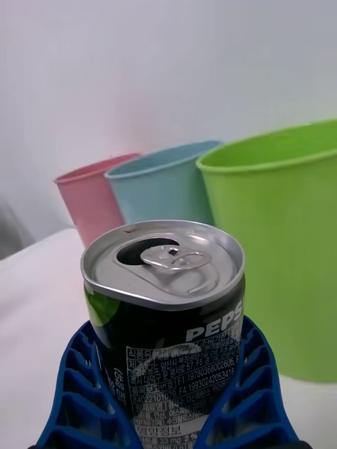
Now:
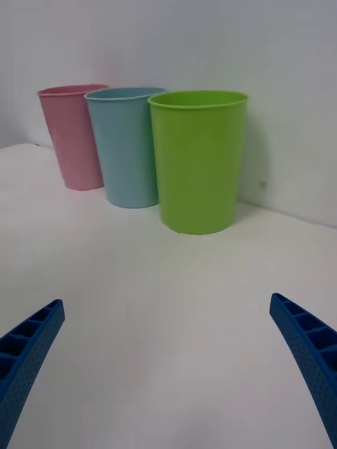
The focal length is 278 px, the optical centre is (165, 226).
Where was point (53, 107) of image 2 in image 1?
[73, 194]
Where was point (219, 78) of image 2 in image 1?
[303, 109]
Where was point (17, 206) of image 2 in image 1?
[41, 326]
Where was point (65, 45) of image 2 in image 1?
[90, 119]
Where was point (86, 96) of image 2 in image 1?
[107, 175]
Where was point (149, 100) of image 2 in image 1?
[199, 164]
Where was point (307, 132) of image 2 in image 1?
out of view
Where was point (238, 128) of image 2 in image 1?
out of view
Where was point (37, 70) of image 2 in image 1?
[67, 152]
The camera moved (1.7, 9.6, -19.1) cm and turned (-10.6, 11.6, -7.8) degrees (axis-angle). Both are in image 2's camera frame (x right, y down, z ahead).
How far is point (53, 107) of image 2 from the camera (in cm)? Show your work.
In image 1: (73, 194)
Lens distortion: small
Corrected for the turn = (73, 194) rotated by (10.6, -11.6, 7.8) degrees = (9, 116)
Shift in x = 9 − 53 = -44 px
Pixels from centre = 9 − 165 = -156 px
Depth = (focal length × move right − pixels from centre × move ahead) / shift = (278 × 1.7 − (-156) × (-19.1)) / (-44) = (472.6 − 2979.6) / (-44) = -2507 / (-44) = 57.0 cm
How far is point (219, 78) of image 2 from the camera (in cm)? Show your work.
In image 1: (303, 109)
Lens distortion: small
Corrected for the turn = (303, 109) rotated by (10.6, -11.6, 7.8) degrees = (265, 73)
Shift in x = 265 − 219 = 46 px
Pixels from centre = 265 − 165 = 100 px
Depth = (focal length × move right − pixels from centre × move ahead) / shift = (278 × 1.7 − 100 × (-19.1)) / 46 = (472.6 − (-1910)) / 46 = 2382.6 / 46 = 51.8 cm
